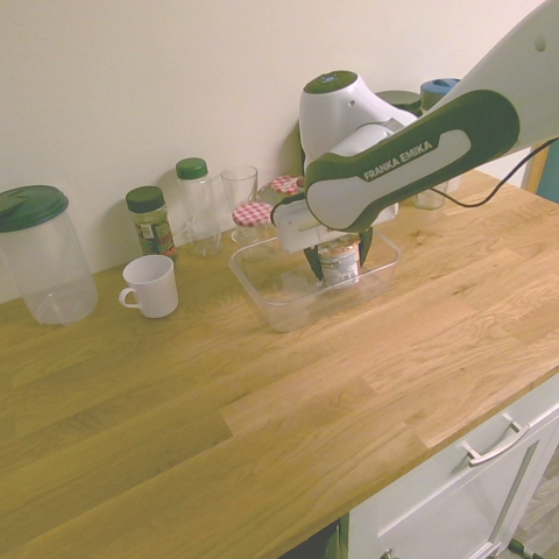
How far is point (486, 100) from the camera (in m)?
0.37
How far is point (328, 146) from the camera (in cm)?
59.0
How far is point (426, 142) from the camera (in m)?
0.41
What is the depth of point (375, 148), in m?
0.46
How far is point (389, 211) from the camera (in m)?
0.74
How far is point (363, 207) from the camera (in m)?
0.50
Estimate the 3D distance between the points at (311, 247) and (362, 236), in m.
0.09
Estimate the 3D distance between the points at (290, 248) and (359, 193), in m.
0.25
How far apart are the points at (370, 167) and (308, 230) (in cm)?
25.7
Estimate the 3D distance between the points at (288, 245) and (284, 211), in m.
0.06
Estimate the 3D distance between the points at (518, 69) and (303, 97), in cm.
28.1
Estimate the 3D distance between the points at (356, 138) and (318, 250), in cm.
25.6
